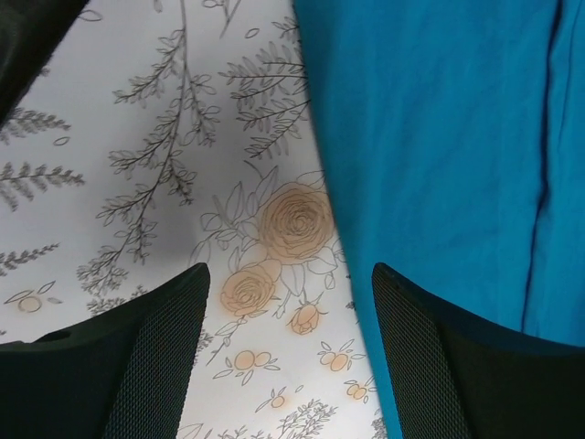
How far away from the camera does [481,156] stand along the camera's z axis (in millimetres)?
192

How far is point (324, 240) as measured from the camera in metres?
0.18

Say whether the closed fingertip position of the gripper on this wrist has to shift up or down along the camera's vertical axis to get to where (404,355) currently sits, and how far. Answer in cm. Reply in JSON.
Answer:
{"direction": "down", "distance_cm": 2.0}

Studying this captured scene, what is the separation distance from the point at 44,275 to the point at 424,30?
186 millimetres

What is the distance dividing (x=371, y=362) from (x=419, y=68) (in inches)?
6.67

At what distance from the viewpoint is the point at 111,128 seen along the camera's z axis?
130 millimetres

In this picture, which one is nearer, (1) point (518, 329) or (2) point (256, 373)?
(2) point (256, 373)

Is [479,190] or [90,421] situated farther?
[479,190]

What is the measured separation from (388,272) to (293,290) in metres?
0.07

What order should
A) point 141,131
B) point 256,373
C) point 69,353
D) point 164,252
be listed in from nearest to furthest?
1. point 69,353
2. point 141,131
3. point 164,252
4. point 256,373

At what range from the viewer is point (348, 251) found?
7.26 inches

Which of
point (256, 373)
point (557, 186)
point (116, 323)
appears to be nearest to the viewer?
point (116, 323)

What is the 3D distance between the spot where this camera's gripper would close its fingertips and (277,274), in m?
0.03

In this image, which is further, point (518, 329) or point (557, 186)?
point (518, 329)

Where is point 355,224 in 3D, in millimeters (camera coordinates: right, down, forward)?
(31, 0, 179)

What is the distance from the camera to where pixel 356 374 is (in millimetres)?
226

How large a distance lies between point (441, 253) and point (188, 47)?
6.59 inches

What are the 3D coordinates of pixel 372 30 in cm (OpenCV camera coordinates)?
(3.2, -7.8, 14.4)

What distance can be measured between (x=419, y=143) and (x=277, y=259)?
89 mm

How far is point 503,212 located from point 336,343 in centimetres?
12.6

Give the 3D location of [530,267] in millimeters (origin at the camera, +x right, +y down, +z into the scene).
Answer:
(162, 30, 242)

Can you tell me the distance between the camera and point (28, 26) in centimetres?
11.2

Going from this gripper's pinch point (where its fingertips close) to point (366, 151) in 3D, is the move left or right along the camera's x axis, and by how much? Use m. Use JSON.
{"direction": "right", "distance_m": 0.035}

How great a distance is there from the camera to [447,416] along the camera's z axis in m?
0.08

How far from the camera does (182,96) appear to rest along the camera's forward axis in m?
0.13

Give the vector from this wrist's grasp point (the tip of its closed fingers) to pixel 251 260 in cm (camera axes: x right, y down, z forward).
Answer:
(-1.8, -0.2, 2.0)

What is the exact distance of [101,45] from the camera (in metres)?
0.12
